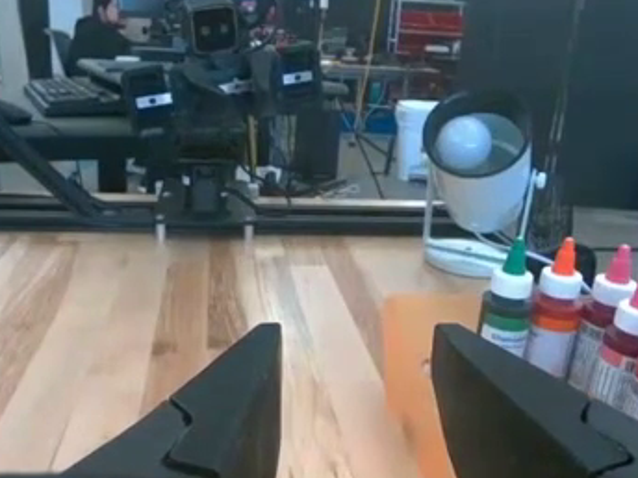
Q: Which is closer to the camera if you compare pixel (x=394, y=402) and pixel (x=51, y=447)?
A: pixel (x=51, y=447)
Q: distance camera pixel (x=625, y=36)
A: Looks like 143.9 inches.
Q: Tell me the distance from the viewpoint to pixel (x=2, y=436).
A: Looks like 14.3 inches.
